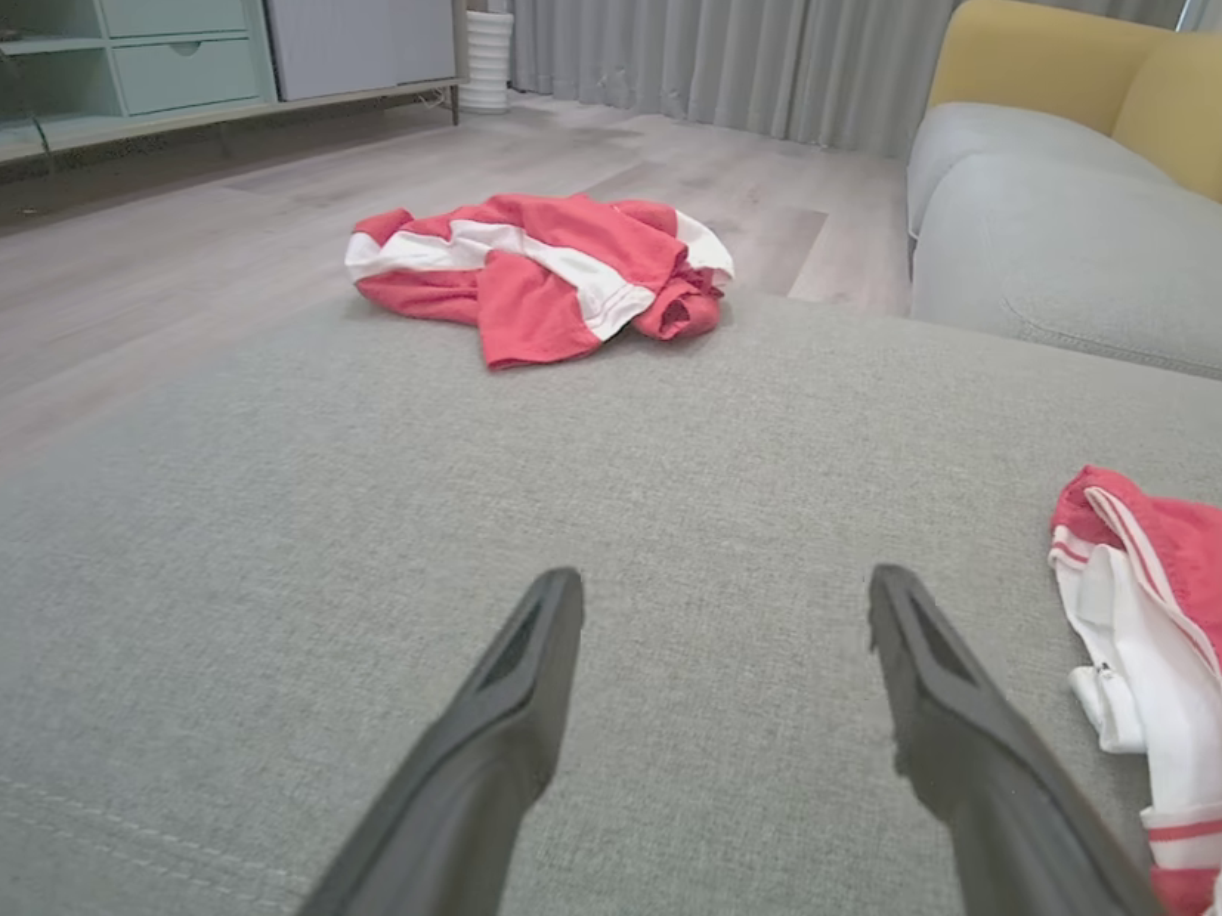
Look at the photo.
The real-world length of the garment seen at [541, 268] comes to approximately 22 cm.
